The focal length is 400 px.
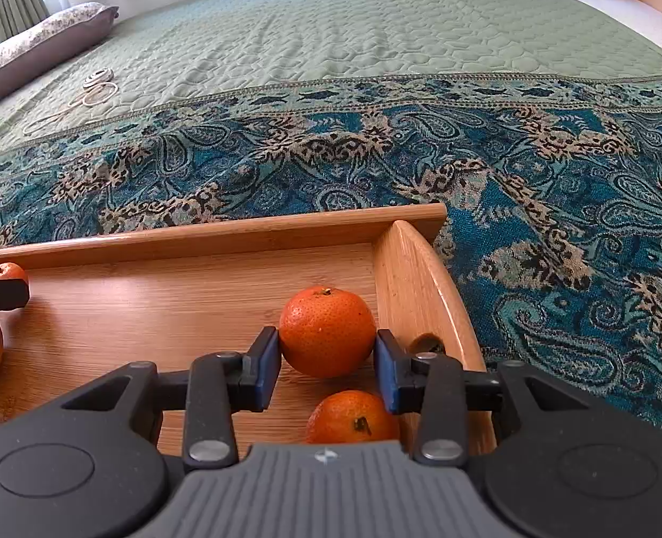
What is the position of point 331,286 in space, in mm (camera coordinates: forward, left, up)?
(206, 0, -9)

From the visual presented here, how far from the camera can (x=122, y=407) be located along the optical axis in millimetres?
67

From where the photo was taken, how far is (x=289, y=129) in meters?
0.33

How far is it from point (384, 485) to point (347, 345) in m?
0.08

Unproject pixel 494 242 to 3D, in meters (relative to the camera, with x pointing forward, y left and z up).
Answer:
(0.206, -0.090, 0.014)

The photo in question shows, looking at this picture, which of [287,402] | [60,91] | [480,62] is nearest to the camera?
[287,402]

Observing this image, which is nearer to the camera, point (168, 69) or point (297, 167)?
point (297, 167)

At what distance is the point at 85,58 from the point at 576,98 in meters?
1.07

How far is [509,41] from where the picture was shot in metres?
0.45

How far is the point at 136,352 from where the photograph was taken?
7.45 inches

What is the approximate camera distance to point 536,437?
2.27 inches

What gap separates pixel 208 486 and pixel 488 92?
0.40 meters

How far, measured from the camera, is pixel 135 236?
22.5cm

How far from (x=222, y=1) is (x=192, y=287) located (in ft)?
3.64

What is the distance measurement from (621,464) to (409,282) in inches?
5.38

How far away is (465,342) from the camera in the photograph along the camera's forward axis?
0.14 m

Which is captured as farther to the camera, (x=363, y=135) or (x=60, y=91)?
(x=60, y=91)

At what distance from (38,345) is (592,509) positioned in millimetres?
269

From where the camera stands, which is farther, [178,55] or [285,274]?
[178,55]

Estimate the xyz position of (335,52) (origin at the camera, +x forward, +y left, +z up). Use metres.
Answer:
(0.463, -0.006, 0.279)

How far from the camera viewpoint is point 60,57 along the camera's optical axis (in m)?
0.86

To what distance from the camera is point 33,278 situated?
9.24 inches

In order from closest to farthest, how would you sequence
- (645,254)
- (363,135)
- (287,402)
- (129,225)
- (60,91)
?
(287,402) → (645,254) → (129,225) → (363,135) → (60,91)
